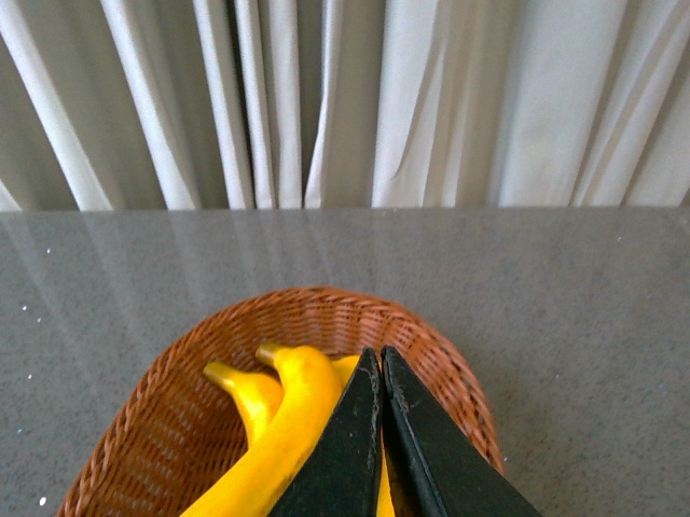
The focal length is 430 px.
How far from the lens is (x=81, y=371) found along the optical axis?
388 millimetres

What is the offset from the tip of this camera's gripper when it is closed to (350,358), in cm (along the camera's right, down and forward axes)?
(-0.3, 5.2, 23.7)

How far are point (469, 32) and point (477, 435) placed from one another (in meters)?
0.435

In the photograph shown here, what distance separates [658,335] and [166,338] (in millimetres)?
479

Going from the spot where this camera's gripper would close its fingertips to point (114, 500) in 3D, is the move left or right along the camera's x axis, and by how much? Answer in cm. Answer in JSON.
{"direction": "left", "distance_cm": 14.3}

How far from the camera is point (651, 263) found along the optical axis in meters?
0.506

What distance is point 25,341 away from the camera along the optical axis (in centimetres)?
41.9

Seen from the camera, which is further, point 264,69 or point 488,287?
point 264,69

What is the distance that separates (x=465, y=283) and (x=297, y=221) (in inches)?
9.83

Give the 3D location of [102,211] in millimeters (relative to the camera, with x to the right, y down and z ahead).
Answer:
(-363, -78, 638)

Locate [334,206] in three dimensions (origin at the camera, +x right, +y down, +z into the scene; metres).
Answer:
(-0.016, -0.085, 0.641)

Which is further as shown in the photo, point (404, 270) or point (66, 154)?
point (66, 154)

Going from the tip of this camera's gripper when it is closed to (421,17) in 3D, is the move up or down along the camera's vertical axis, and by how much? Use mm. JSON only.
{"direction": "up", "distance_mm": 287}

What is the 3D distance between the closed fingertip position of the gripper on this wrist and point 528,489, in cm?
26.5

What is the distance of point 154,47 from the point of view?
1.706 feet

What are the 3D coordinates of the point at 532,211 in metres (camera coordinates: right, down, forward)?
(0.267, -0.074, 0.612)

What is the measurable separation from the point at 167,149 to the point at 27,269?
0.749 feet

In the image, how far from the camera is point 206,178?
64.0 cm

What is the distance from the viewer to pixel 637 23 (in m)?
0.469

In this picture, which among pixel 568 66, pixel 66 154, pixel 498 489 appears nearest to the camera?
pixel 498 489

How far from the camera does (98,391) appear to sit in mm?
369

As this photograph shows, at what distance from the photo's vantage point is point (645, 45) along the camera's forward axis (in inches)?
18.71

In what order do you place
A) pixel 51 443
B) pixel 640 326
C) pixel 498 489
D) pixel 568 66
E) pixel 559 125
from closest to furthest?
pixel 498 489 < pixel 51 443 < pixel 640 326 < pixel 568 66 < pixel 559 125

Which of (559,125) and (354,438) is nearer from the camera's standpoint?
(354,438)

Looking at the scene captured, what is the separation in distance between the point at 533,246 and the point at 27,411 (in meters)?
0.555

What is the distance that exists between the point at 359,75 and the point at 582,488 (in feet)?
1.578

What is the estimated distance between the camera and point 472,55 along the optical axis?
0.502m
